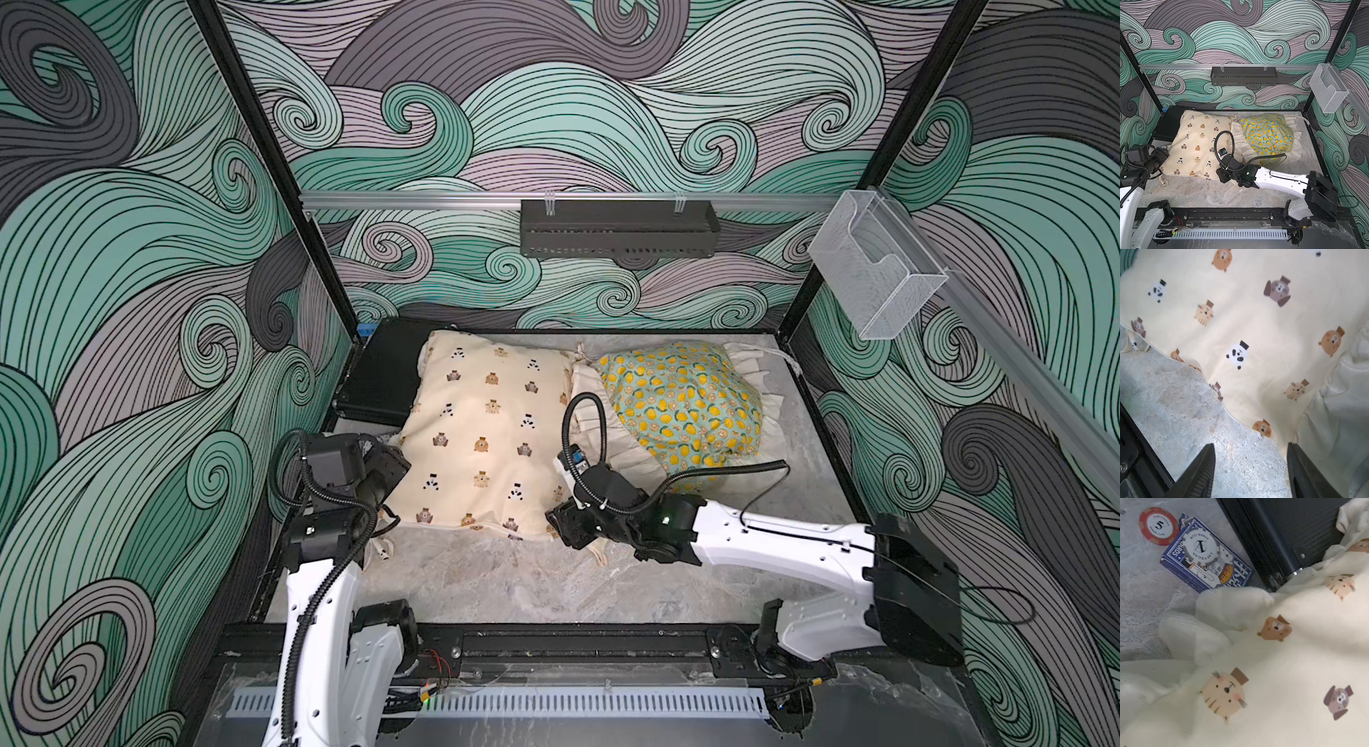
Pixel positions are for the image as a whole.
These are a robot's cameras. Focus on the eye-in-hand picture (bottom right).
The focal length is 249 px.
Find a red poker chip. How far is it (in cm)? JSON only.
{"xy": [1158, 525], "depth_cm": 26.9}
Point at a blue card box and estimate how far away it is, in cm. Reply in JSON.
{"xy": [1215, 575], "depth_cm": 27.5}
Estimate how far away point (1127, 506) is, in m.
0.26
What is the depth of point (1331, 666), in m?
0.18
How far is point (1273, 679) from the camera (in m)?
0.17
